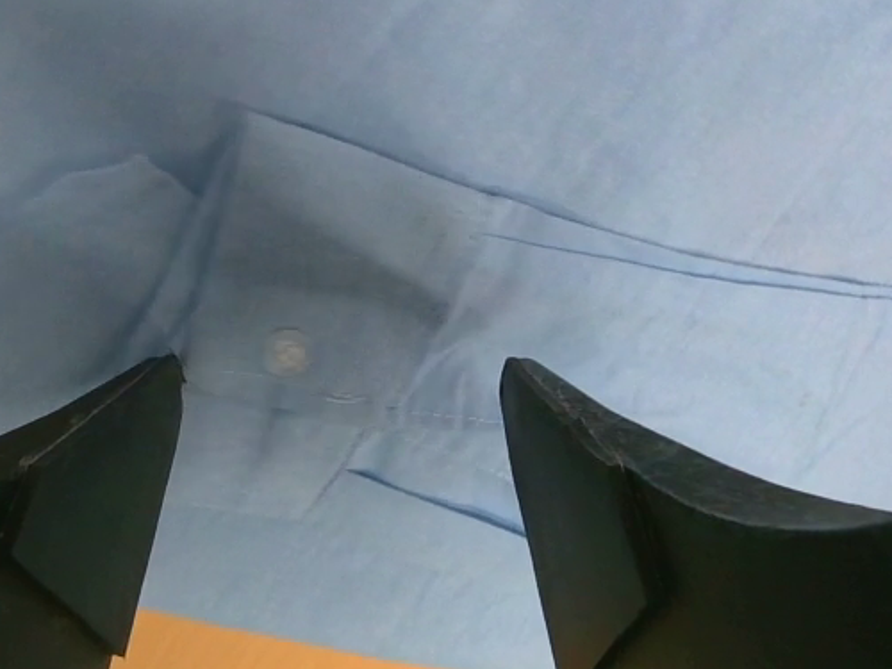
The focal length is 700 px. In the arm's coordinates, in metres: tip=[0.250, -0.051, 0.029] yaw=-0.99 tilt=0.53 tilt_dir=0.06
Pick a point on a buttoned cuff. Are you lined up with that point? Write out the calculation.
Buttoned cuff: at (309, 338)
Going straight down, the gripper lands at: (333, 358)
Offset right in the picture ≈ -0.005 m
Offset up in the picture ≈ 0.006 m
Picture right, in the arm's axes = (cos(yaw), sin(yaw)) = (cos(-0.99), sin(-0.99)) = (0.549, -0.836)
Picture up, in the arm's axes = (-sin(yaw), cos(yaw)) = (0.836, 0.549)
Move = offset right · picture right + offset up · picture up = -0.005 · (0.549, -0.836) + 0.006 · (0.836, 0.549) = (0.002, 0.007) m
Target = tip + move = (0.250, -0.051) + (0.002, 0.007) = (0.252, -0.044) m
Length of the move = √(0.002² + 0.007²) = 0.007 m
Lined up (within 0.02 m)? 0.007 < 0.02, so yes
